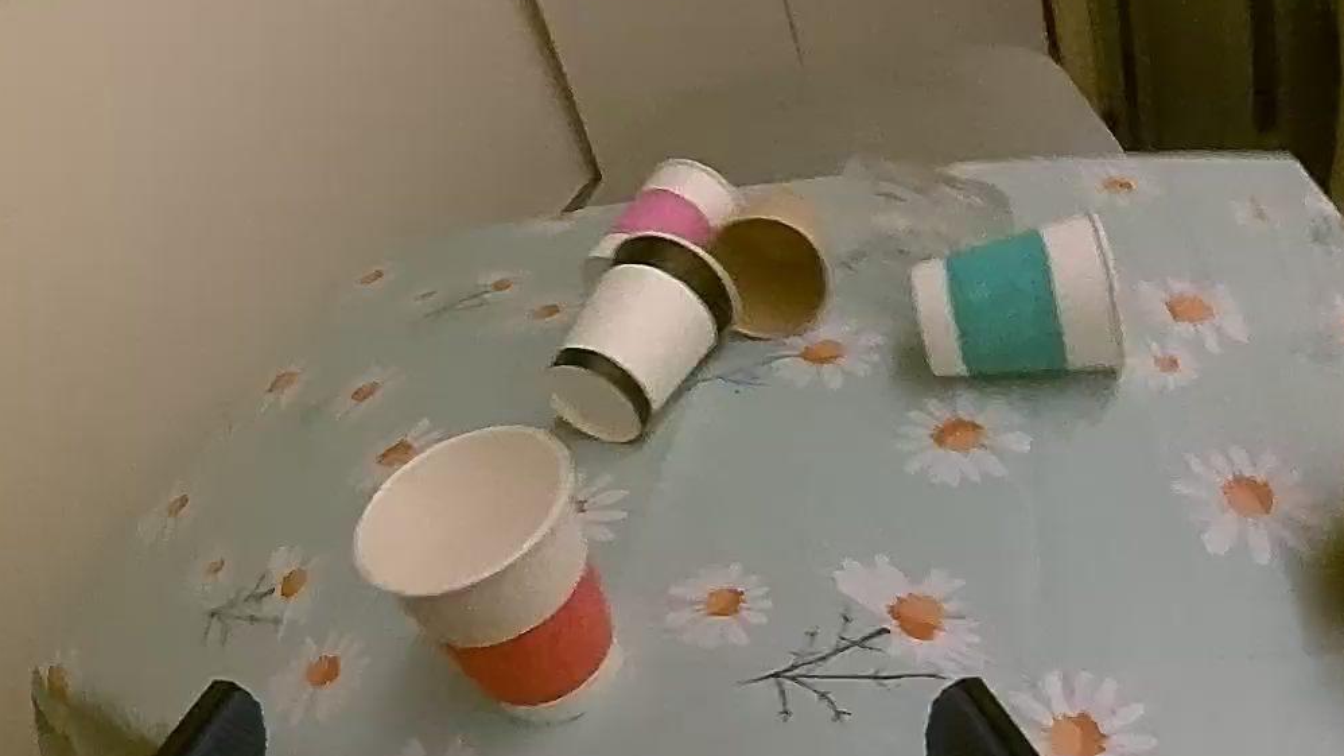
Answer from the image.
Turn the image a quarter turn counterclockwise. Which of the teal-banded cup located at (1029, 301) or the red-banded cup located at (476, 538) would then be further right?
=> the red-banded cup
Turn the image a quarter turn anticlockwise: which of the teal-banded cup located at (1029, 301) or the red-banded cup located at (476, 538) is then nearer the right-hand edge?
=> the red-banded cup
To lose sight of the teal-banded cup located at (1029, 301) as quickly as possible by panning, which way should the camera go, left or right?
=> left
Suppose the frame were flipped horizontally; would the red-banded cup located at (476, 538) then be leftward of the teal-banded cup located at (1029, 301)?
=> no
